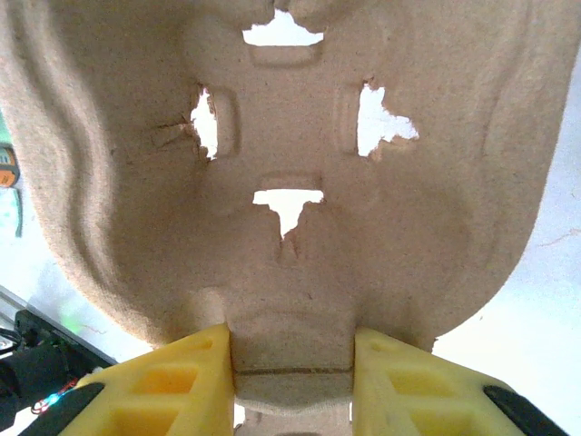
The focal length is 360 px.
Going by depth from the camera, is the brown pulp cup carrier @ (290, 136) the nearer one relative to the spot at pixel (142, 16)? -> no
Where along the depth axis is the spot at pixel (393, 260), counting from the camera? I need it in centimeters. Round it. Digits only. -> 9
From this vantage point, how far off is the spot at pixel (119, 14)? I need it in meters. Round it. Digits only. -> 0.07
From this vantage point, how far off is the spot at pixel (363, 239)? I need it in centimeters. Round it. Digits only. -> 10
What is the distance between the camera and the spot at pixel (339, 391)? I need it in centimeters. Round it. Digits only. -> 9
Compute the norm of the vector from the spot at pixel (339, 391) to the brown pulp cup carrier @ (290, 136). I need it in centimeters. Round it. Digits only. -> 7
